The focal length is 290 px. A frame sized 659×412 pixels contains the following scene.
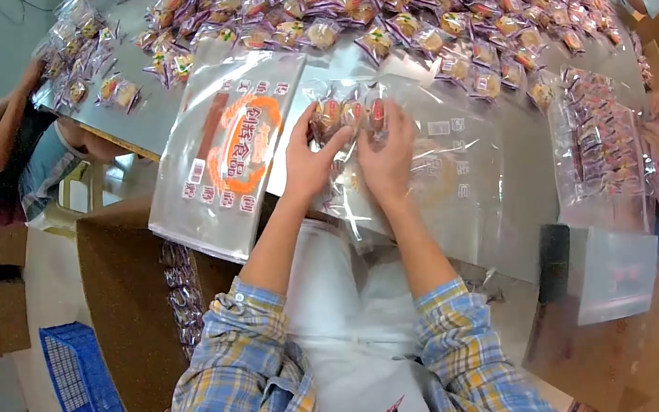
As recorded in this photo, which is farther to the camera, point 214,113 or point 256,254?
point 214,113

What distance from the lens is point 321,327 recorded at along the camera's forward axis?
0.490 metres

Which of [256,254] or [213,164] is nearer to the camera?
[256,254]

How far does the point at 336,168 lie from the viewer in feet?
1.573

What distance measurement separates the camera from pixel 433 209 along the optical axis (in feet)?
1.609

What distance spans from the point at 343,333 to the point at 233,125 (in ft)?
1.394

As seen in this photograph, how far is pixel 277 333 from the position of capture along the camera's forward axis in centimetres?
33.6

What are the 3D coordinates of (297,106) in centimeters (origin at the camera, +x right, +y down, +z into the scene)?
(-6.2, -18.1, 50.6)

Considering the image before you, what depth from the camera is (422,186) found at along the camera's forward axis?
49.6 centimetres

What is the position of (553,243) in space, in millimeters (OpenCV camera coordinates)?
(451, 78, 455)

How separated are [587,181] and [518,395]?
0.541 meters

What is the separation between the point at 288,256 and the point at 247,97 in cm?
31.6

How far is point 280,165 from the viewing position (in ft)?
1.651

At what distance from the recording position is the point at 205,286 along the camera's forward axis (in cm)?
89.2

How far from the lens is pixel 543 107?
479 mm

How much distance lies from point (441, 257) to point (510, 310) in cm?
116.8

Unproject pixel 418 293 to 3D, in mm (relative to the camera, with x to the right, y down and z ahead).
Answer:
(123, 124, 384)

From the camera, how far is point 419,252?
0.389 m

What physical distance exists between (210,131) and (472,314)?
0.524 metres

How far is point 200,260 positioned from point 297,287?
0.529 metres
